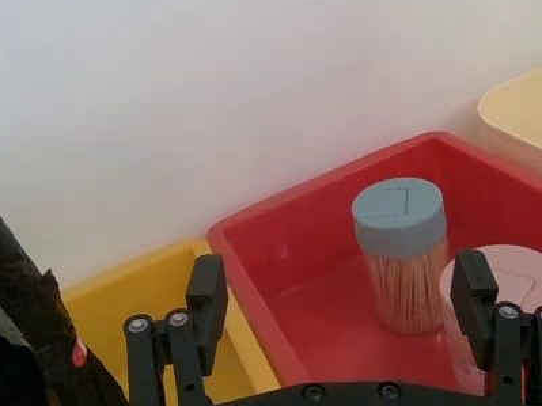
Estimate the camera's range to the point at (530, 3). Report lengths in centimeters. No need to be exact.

Somewhere near 40 cm.

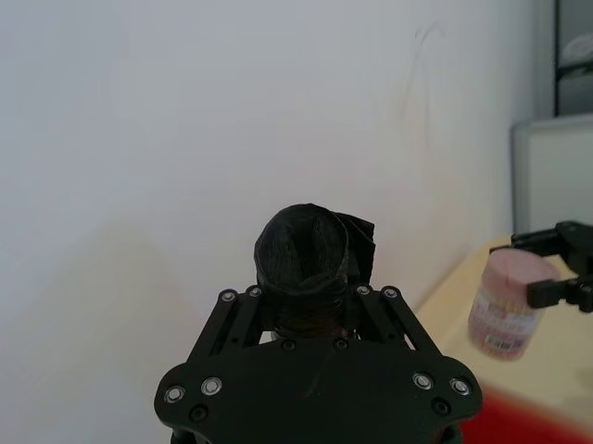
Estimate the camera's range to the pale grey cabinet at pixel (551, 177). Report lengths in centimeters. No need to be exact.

Somewhere near 86 cm.

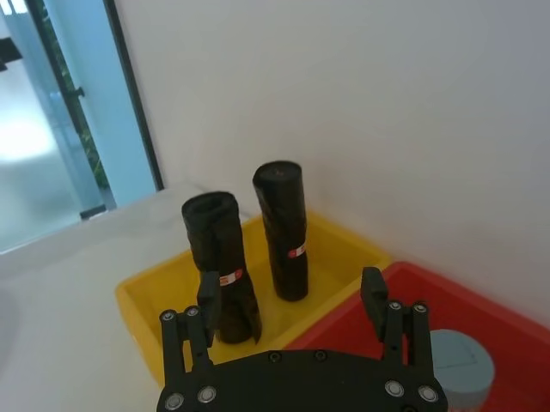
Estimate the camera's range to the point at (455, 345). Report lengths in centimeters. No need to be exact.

Somewhere near 24 cm.

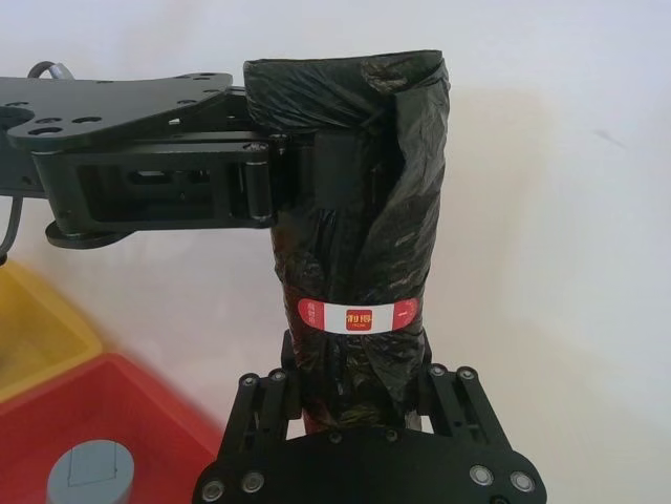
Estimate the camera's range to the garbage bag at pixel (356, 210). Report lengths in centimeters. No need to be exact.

Somewhere near 10 cm.

